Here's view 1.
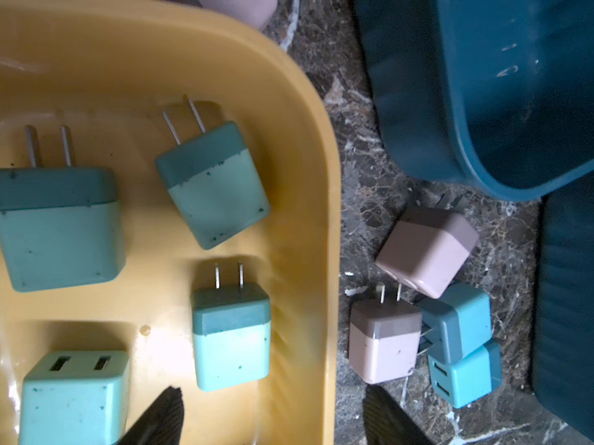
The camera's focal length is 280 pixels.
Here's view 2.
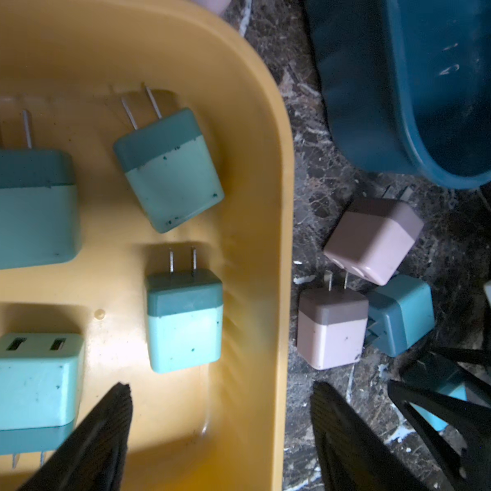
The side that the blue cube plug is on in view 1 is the left.
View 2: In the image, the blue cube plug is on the right.
